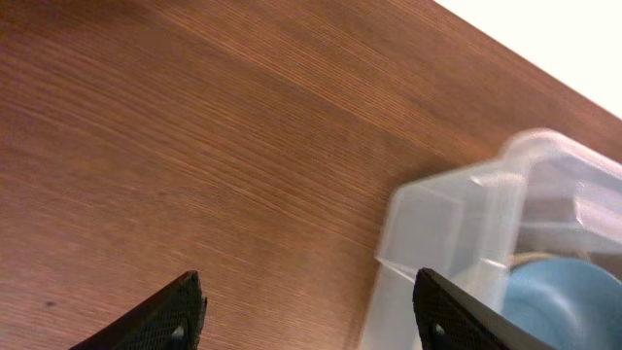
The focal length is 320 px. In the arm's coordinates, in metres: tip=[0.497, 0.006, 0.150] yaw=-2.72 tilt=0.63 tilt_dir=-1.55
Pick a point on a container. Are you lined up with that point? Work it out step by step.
Container: at (554, 189)
Where the gripper would land, going straight down: (255, 240)
Error right in the picture ≈ 0.178 m
Error up in the picture ≈ 0.038 m
Picture right, in the arm's axes = (cos(yaw), sin(yaw)) = (cos(-2.72), sin(-2.72)) = (-0.912, -0.409)
Picture up, in the arm's axes = (-sin(yaw), cos(yaw)) = (0.409, -0.912)
Move = error right × picture right + error up × picture up = 0.178 × (-0.912, -0.409) + 0.038 × (0.409, -0.912) = (-0.147, -0.107) m
Goal = tip + move = (0.497, 0.006) + (-0.147, -0.107) = (0.350, -0.101) m
Distance to move = √((-0.147)² + (-0.107)²) = 0.182 m
Lined up (within 0.02 m)? 0.182 ≥ 0.02, so no
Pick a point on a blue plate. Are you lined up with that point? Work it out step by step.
Blue plate: at (562, 302)
Where the gripper would land, going straight down: (255, 240)
Error right in the picture ≈ 0.258 m
Error up in the picture ≈ -0.054 m
Picture right, in the arm's axes = (cos(yaw), sin(yaw)) = (cos(-2.72), sin(-2.72)) = (-0.912, -0.409)
Picture up, in the arm's axes = (-sin(yaw), cos(yaw)) = (0.409, -0.912)
Move = error right × picture right + error up × picture up = 0.258 × (-0.912, -0.409) + (-0.054) × (0.409, -0.912) = (-0.257, -0.056) m
Goal = tip + move = (0.497, 0.006) + (-0.257, -0.056) = (0.240, -0.050) m
Distance to move = √((-0.257)² + (-0.056)²) = 0.263 m
Lined up (within 0.02 m)? 0.263 ≥ 0.02, so no
